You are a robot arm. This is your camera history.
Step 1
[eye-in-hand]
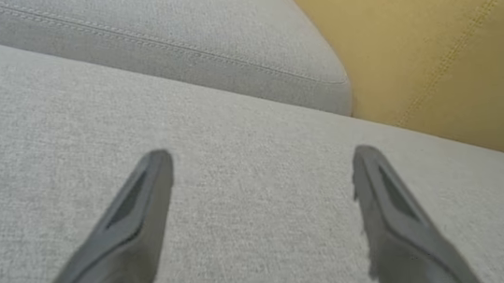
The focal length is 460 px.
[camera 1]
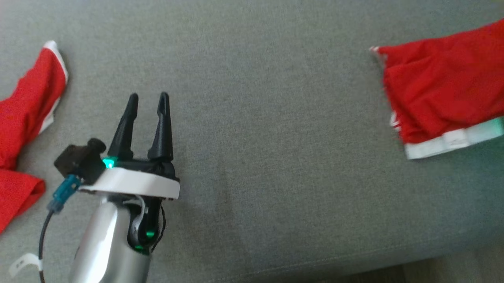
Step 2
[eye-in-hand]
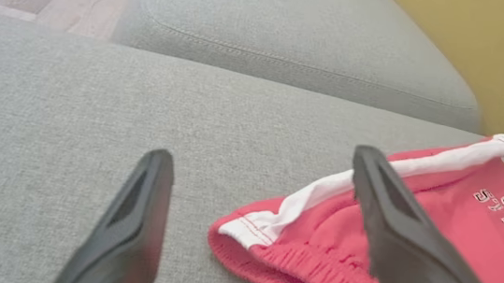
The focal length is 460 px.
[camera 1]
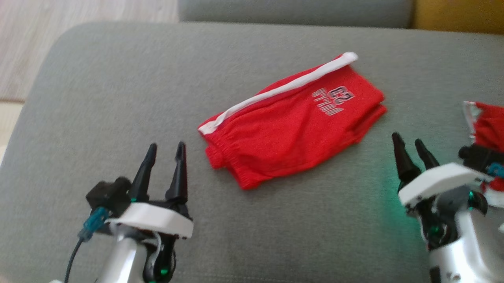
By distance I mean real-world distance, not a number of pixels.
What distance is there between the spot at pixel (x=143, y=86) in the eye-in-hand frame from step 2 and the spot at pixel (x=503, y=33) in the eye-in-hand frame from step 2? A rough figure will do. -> About 66 cm.
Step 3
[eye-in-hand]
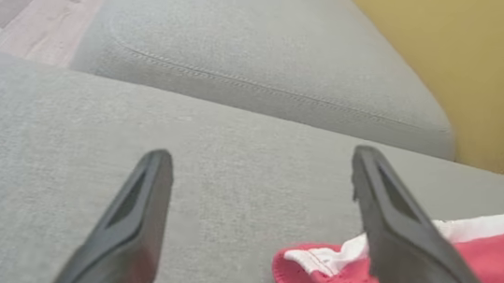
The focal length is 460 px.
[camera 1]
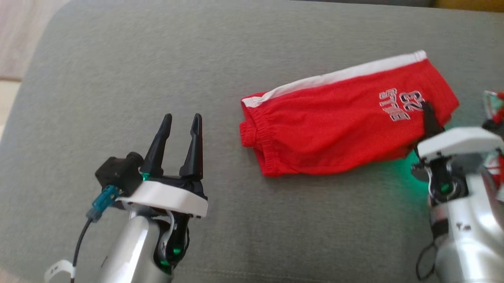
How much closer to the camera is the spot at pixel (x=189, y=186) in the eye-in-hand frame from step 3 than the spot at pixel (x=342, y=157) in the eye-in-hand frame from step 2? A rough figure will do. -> 5 cm.
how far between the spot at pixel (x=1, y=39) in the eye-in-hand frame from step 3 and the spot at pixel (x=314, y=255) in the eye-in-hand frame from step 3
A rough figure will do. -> About 113 cm.
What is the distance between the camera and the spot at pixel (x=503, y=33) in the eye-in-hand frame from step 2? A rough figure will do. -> About 75 cm.
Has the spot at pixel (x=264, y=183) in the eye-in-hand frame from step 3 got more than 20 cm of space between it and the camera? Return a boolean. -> True
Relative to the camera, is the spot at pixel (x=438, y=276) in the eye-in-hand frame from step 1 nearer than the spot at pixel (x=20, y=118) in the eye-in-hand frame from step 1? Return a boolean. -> True
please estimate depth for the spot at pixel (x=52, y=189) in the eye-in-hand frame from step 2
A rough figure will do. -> About 24 cm.
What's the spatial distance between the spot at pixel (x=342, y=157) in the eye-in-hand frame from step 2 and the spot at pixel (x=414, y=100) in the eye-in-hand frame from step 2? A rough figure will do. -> About 35 cm.
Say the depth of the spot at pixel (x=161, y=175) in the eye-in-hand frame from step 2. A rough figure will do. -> About 10 cm.
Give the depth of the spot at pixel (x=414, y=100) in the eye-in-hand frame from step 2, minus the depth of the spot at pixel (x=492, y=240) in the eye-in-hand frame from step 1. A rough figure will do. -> 32 cm.
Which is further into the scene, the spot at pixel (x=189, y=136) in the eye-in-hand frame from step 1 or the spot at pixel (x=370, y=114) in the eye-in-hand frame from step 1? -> The spot at pixel (x=370, y=114) in the eye-in-hand frame from step 1.
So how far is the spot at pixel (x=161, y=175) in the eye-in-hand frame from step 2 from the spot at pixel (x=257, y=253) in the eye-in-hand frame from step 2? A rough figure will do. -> About 13 cm.
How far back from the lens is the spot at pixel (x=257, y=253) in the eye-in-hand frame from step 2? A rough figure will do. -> About 21 cm.
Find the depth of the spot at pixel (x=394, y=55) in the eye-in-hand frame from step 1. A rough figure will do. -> About 64 cm.
